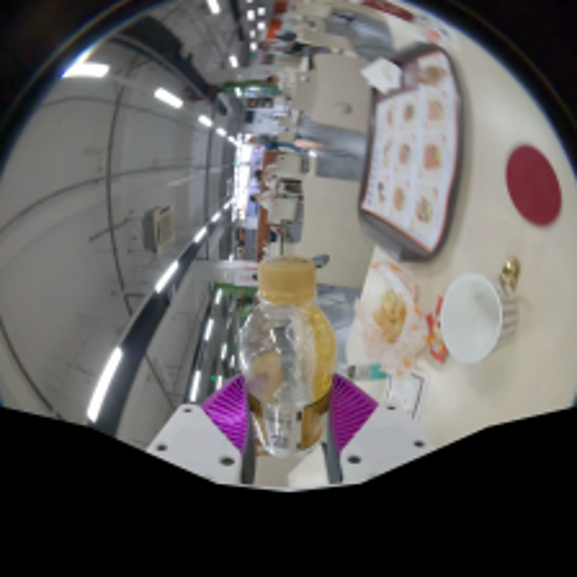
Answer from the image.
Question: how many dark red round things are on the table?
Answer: There is one dark red round thing on the table.

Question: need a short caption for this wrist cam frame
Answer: A gripper holds a clear plastic bottle beside a table with a tray and a white cup.

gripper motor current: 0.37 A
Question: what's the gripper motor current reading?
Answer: The gripper motor current is 0.37 A.

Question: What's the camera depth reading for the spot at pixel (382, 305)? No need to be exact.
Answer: approx. 1 ft

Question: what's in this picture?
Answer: A fisheye view of a gripper with purple finger pads holding a bottle with a yellowish cap, with a tabletop on the right and a ceiling with strip lights on the left.

